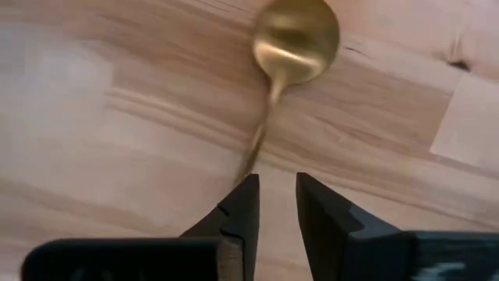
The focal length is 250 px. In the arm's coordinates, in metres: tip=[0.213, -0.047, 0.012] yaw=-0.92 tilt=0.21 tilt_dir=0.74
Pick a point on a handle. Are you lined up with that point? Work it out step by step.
Handle: at (253, 156)
Where the gripper would land: (274, 167)
Gap right in the image ≈ -0.012 m
Gap up in the image ≈ 0.006 m
Image right, in the arm's axes = (cos(yaw), sin(yaw)) = (cos(-0.92), sin(-0.92)) = (0.606, -0.796)
Image up, in the arm's axes = (-sin(yaw), cos(yaw)) = (0.796, 0.606)
Move = gap right * image right + gap up * image up = -0.012 * (0.606, -0.796) + 0.006 * (0.796, 0.606) = (-0.002, 0.013) m
Target = tip + move = (0.213, -0.047) + (-0.002, 0.013) = (0.211, -0.034) m
Length of the move = sqrt((-0.002)^2 + 0.013^2) = 0.013 m
Lined up (within 0.02 m)? 0.013 < 0.02, so yes
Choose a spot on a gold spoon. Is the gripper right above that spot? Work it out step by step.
Gold spoon: at (292, 39)
Where the gripper would land: (274, 167)
Gap right in the image ≈ 0.007 m
Gap up in the image ≈ 0.064 m
Image right, in the arm's axes = (cos(yaw), sin(yaw)) = (cos(-0.92), sin(-0.92)) = (0.606, -0.796)
Image up, in the arm's axes = (-sin(yaw), cos(yaw)) = (0.796, 0.606)
Move = gap right * image right + gap up * image up = 0.007 * (0.606, -0.796) + 0.064 * (0.796, 0.606) = (0.055, 0.033) m
Target = tip + move = (0.213, -0.047) + (0.055, 0.033) = (0.268, -0.014) m
Length of the move = sqrt(0.055^2 + 0.033^2) = 0.064 m
Lined up (within 0.02 m)? 0.064 >= 0.02, so no
